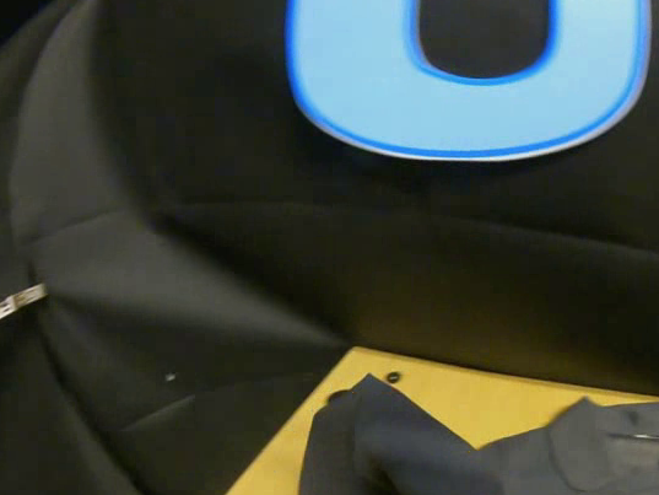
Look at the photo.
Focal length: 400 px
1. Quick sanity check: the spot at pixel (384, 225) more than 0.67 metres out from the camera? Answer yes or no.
no
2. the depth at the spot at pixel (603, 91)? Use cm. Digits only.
22.3
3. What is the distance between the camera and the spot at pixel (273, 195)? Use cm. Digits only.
44.2
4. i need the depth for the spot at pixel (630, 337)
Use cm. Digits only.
31.3
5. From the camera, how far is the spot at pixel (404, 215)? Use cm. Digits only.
37.5
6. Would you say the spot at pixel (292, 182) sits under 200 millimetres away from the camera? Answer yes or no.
no
